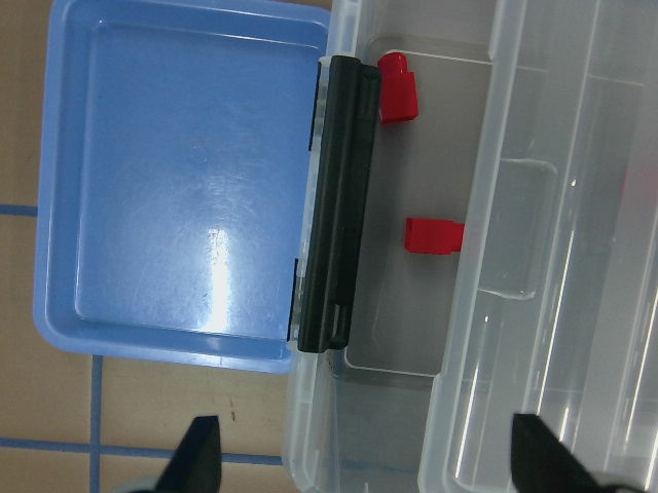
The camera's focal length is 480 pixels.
the point at 134,226 distance to camera = 45.7 centimetres
the point at 134,226 / the point at 118,418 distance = 19.5 centimetres
the point at 287,26 distance from lens = 41.9 centimetres
the point at 428,180 / the point at 267,351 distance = 22.7 centimetres
the point at 428,180 camera depth = 45.4 centimetres
Euclidean the point at 156,314–the point at 189,352 = 5.3 centimetres
camera depth of the point at 267,351 = 46.3 centimetres
lens-to-point at 189,352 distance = 45.0 centimetres
